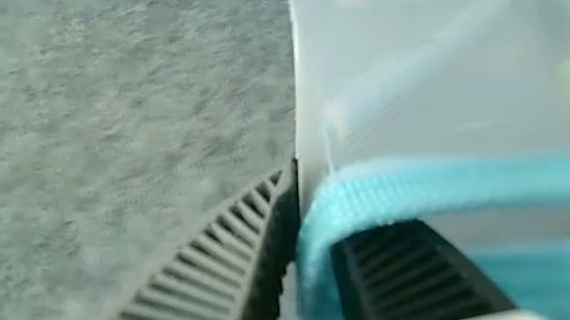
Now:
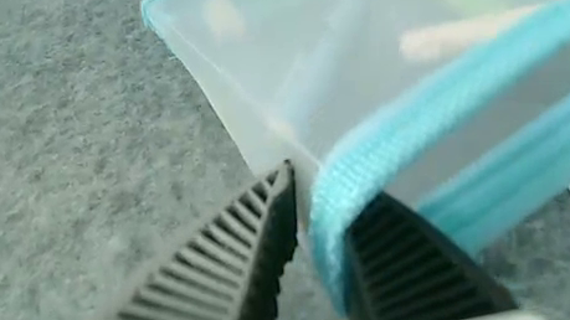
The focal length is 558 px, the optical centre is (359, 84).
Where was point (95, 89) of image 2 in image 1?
[203, 32]
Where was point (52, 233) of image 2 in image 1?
[146, 161]
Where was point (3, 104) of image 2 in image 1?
[114, 26]
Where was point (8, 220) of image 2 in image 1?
[105, 138]
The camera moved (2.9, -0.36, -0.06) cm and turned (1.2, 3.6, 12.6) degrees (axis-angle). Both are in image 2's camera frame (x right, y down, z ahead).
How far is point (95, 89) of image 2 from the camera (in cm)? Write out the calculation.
Same point in image 1: (203, 32)
Lens distortion: small
Corrected for the turn = (203, 32) rotated by (-1.2, -3.6, -12.6) degrees = (158, 83)
Shift in x = 158 - 95 = 63 px
Pixels from centre = 158 - 359 = -201 px
Depth = (focal length · move right - pixels from centre · move ahead) / shift = (558 · 2.9 - (-201) · (-0.06)) / 63 = (1618.2 - 12.06) / 63 = 1606.14 / 63 = 25.5 cm
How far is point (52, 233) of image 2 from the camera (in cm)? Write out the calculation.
Same point in image 1: (146, 161)
Lens distortion: small
Corrected for the turn = (146, 161) rotated by (-1.2, -3.6, -12.6) degrees = (128, 225)
Shift in x = 128 - 52 = 76 px
Pixels from centre = 128 - 359 = -231 px
Depth = (focal length · move right - pixels from centre · move ahead) / shift = (558 · 2.9 - (-231) · (-0.06)) / 76 = (1618.2 - 13.86) / 76 = 1604.34 / 76 = 21.1 cm
